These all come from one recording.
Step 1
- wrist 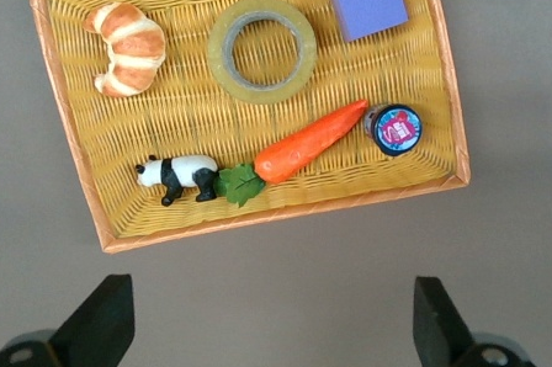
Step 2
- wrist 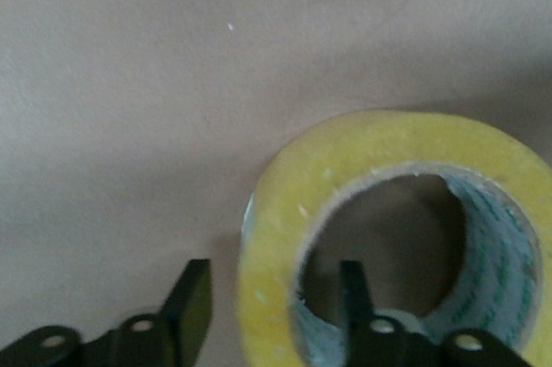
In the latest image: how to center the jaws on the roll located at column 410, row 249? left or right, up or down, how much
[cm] 5.4cm to the right, then 0.9cm up
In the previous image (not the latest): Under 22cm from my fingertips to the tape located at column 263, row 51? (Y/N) N
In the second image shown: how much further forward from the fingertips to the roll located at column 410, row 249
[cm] 3.1cm
